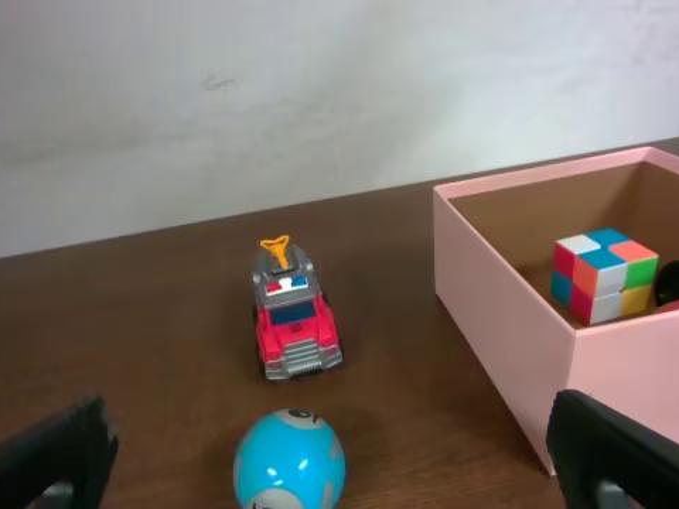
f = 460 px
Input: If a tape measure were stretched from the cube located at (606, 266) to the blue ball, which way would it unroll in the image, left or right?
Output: left
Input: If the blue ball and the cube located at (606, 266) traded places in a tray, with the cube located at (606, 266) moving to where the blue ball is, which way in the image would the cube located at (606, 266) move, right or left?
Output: left
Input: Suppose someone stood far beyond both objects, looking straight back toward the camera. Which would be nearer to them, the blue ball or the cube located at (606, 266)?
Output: the cube
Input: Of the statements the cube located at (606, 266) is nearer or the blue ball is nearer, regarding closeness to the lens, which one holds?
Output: the blue ball is nearer
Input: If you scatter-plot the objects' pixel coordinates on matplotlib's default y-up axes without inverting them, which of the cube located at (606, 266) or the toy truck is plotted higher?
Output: the toy truck
